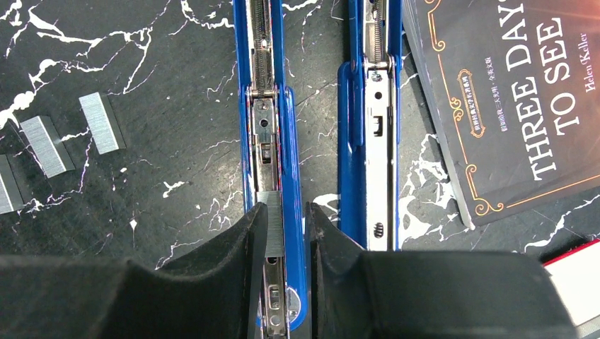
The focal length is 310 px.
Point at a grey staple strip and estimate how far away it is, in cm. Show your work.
Position in the image: (53, 157)
Opposite edges: (33, 118), (61, 173)
Size in the image = √((61 - 33)² + (173 - 118)²) = 62 px
Physical size ≈ 3.5 cm
Distance = focal length × physical size / size in the image = 310 × 3.5 / 62 = 17.5 cm
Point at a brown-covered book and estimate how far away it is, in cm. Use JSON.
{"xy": [506, 58], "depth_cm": 16.6}
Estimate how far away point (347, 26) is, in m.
0.176
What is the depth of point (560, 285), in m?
0.189
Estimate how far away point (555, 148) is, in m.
0.176
